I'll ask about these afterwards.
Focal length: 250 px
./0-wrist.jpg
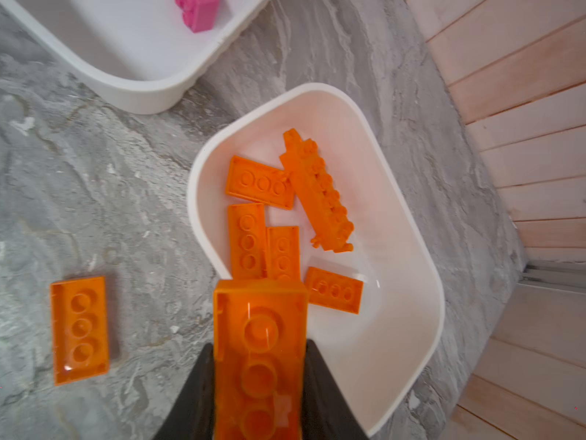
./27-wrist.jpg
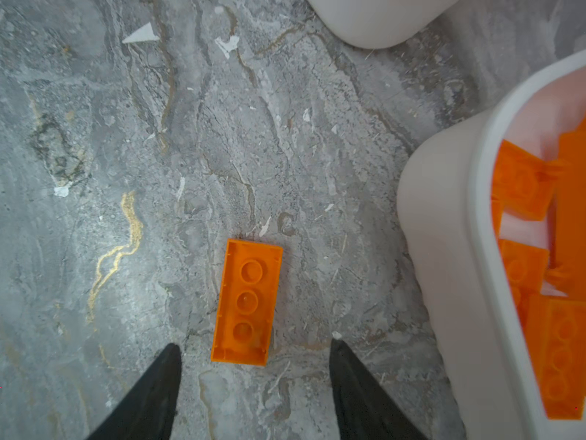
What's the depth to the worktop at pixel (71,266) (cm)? 12.1
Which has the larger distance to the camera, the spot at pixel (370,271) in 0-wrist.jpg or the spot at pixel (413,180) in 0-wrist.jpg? spot at pixel (413,180) in 0-wrist.jpg
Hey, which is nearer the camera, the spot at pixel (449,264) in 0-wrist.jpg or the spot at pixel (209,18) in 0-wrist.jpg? spot at pixel (209,18) in 0-wrist.jpg
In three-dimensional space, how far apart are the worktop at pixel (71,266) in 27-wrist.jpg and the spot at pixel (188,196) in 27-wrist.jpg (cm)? 7.5
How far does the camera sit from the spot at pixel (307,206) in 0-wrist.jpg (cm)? 23.6
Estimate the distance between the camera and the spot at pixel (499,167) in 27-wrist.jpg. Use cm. 16.7
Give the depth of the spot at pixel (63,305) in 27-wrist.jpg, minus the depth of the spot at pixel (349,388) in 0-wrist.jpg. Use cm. -11.9
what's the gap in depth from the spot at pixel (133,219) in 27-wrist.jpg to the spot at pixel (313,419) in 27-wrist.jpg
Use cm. 3.6
